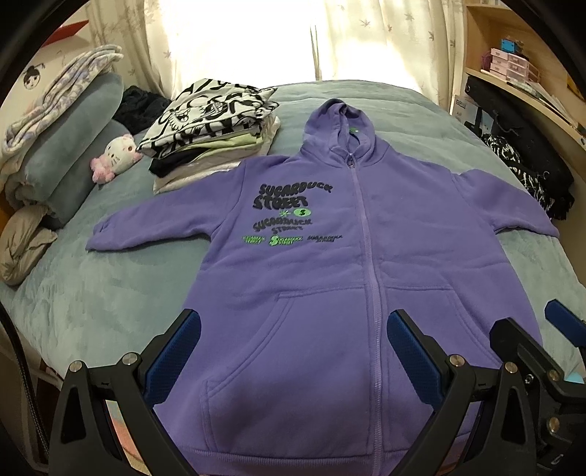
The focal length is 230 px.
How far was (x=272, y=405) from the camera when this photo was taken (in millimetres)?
170

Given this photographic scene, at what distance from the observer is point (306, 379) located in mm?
187

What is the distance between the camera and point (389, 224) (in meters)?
0.334

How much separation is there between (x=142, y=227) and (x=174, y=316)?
0.234 meters

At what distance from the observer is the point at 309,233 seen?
336 millimetres

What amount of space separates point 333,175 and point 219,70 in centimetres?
123.2

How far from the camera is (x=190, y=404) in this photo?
6.76 inches

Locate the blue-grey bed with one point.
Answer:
[91,300]

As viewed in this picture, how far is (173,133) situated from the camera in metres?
0.402

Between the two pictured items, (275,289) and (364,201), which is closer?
(275,289)

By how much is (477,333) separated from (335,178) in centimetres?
36.5

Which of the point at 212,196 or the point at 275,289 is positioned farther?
the point at 212,196

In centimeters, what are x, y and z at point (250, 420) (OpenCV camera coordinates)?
(-3.8, 15.8, 16.0)

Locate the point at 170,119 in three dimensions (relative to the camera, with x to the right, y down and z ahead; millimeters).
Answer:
(-293, -309, 422)

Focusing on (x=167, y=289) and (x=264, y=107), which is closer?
(x=167, y=289)

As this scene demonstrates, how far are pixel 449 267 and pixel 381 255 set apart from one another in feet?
0.352

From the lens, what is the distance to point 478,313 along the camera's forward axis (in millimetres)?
208

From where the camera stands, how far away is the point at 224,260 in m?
0.313
